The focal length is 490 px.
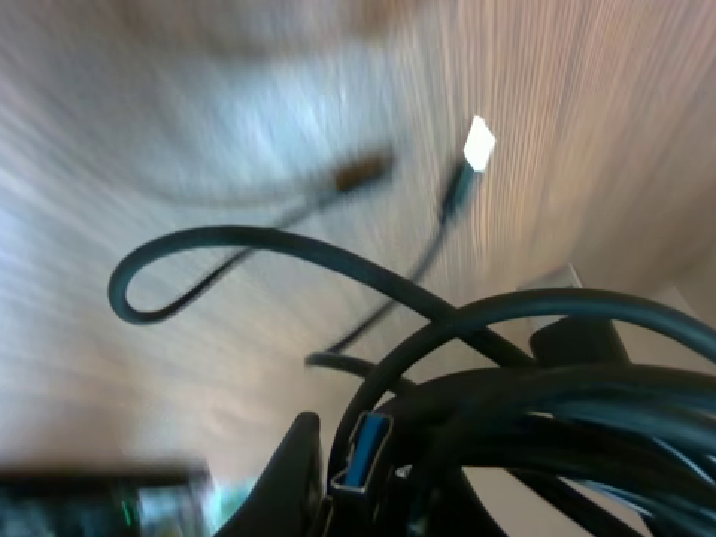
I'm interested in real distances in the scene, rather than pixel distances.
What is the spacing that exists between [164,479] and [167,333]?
0.959 feet

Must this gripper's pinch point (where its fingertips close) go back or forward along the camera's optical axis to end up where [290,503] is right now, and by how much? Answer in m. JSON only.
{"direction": "back", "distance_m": 0.035}

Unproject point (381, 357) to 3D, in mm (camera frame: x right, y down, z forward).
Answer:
(22, 84, 458)

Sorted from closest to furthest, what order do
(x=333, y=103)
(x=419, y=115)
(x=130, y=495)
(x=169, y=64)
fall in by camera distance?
1. (x=169, y=64)
2. (x=333, y=103)
3. (x=419, y=115)
4. (x=130, y=495)

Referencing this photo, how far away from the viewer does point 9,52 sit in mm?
119

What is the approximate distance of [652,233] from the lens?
0.500 m

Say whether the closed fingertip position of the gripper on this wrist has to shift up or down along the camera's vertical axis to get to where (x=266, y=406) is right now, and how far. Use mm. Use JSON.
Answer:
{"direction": "down", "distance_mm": 90}

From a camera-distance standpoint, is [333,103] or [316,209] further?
[316,209]

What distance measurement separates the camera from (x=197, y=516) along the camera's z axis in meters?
0.499

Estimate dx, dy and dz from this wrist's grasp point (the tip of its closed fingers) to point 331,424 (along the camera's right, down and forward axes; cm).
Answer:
(-3.3, 16.0, 50.6)

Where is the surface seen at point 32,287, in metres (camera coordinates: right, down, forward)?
(-0.127, 0.007, 0.190)

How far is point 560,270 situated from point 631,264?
0.173 m

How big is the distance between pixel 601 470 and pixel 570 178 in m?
0.266

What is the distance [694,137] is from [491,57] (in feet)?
0.789

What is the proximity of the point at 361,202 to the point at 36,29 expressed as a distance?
0.145 metres

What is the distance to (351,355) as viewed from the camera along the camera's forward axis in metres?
0.417

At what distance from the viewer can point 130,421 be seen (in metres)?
0.337

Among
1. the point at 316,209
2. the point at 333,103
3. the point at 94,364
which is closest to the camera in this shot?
the point at 333,103

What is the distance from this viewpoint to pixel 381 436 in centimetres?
8.1

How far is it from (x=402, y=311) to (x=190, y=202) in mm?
225

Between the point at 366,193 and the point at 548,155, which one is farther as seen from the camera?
the point at 548,155

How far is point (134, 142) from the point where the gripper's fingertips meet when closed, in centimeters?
12.0

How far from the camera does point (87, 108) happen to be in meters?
0.139

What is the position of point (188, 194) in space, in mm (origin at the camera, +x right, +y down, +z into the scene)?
(-64, -28, 184)

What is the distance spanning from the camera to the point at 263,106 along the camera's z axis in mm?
165

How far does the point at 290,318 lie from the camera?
0.309 metres

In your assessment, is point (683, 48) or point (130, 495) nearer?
point (683, 48)
